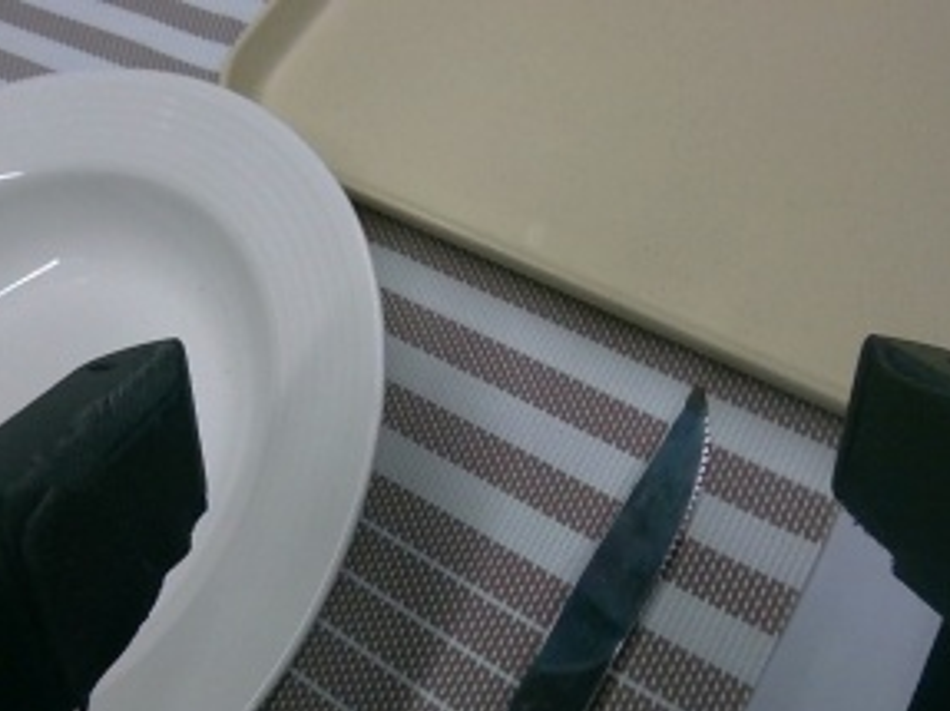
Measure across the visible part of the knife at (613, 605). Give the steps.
Real span ≈ 1.4 cm
Opposite edges: (577, 586), (636, 617)
Span in pixels = √((636 − 577)² + (617 − 586)²) = 67 px
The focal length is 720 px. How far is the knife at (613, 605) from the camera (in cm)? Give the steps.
Distance from the camera = focal length × real span ÷ span in pixels = 720 × 1.4 ÷ 67 = 15.0 cm
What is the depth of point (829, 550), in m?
0.156
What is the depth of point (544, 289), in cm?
19.4
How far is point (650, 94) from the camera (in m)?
0.206
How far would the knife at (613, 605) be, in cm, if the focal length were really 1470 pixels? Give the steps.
Distance from the camera = focal length × real span ÷ span in pixels = 1470 × 1.4 ÷ 67 = 30.7 cm
